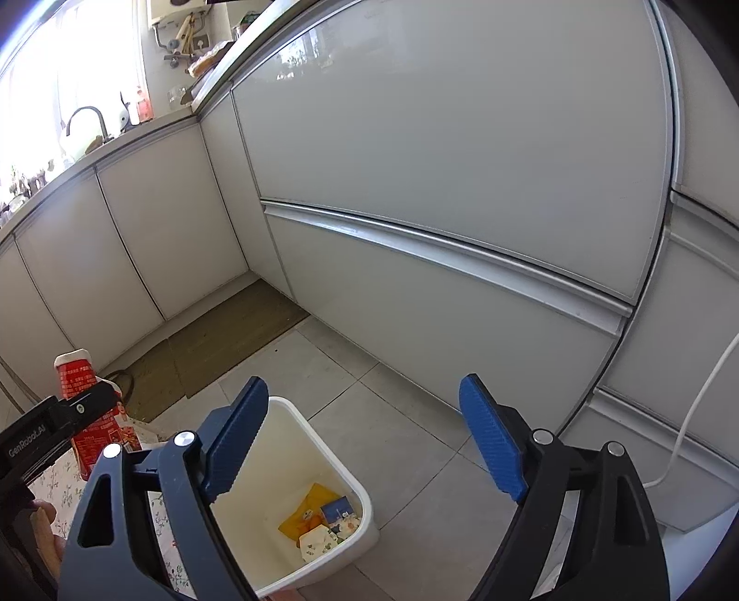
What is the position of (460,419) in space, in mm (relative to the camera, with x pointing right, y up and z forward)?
(209, -246, 559)

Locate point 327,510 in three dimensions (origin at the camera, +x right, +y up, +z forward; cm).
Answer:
(-6.7, -37.8, 42.5)

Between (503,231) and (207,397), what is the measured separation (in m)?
0.826

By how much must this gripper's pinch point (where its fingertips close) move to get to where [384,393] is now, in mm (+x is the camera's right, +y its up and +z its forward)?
(46, -170, 523)

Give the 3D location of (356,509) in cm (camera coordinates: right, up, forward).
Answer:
(-1.3, -36.6, 41.8)

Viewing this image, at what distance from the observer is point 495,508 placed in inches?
15.27

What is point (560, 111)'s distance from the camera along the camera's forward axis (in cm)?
14.1

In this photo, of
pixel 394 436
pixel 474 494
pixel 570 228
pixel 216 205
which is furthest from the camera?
pixel 216 205

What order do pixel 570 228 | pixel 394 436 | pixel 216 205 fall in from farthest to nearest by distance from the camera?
pixel 216 205 > pixel 394 436 > pixel 570 228

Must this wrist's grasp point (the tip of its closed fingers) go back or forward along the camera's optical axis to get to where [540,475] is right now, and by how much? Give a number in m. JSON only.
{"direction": "back", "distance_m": 0.076}

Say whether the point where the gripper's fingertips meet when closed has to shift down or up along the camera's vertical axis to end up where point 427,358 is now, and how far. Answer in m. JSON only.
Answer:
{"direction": "down", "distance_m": 0.053}

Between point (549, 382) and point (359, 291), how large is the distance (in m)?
0.353

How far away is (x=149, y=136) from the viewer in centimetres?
61.7

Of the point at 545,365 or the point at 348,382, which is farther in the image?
the point at 348,382

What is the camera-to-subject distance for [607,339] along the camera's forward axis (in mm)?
200

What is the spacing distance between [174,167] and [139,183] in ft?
0.454

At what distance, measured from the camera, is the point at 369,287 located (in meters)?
0.488

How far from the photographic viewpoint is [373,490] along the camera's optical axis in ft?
1.543

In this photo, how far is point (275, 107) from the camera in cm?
39.5

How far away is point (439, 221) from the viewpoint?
0.303 meters

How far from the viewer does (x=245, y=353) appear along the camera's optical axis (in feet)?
2.738

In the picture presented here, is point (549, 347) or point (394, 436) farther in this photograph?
point (394, 436)

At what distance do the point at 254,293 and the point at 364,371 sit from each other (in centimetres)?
62.9

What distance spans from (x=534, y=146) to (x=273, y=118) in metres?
0.442

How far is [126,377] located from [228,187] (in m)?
0.835

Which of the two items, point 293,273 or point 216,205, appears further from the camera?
point 216,205

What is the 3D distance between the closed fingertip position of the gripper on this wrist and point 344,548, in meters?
0.204
